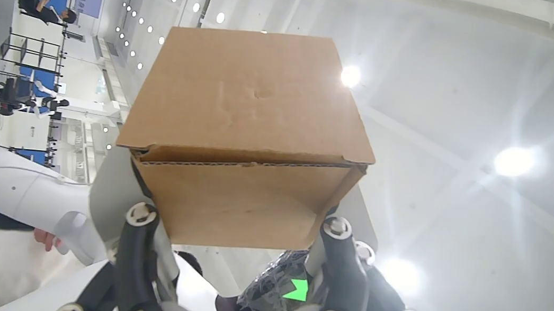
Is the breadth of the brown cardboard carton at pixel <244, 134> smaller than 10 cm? Yes
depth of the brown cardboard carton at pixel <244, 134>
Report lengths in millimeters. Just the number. 81
